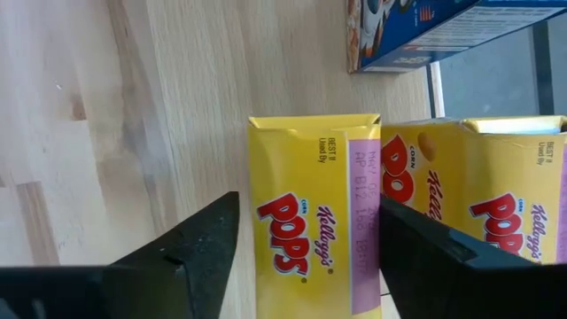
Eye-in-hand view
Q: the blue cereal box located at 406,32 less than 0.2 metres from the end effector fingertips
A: yep
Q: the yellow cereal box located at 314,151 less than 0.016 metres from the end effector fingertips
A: nope
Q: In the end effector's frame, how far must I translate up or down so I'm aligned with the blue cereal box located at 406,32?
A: up: 0.064 metres
